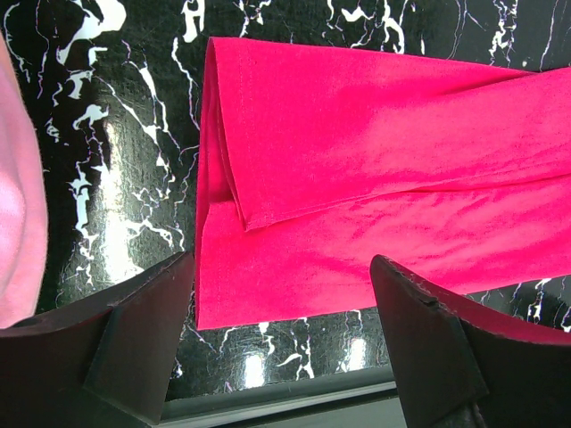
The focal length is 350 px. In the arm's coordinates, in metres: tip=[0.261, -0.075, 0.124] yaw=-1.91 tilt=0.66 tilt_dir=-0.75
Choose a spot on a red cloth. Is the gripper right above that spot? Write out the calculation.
Red cloth: pixel (343, 156)
Spot straight below the gripper: (239, 205)
Error right in the picture ~ 0.081 m
Error up in the picture ~ 0.033 m
Picture right, in the arm's axes = (cos(yaw), sin(yaw)) = (cos(-1.91), sin(-1.91)) = (-0.333, -0.943)
Picture up, in the arm's axes = (-sin(yaw), cos(yaw)) = (0.943, -0.333)
Move = error right * picture right + error up * picture up = 0.081 * (-0.333, -0.943) + 0.033 * (0.943, -0.333) = (0.004, -0.087) m
New position = tip + move = (0.261, -0.075) + (0.004, -0.087) = (0.265, -0.162) m
Length of the move = sqrt(0.004**2 + (-0.087)**2) = 0.087 m
Lined up (within 0.02 m)? 0.087 >= 0.02, so no
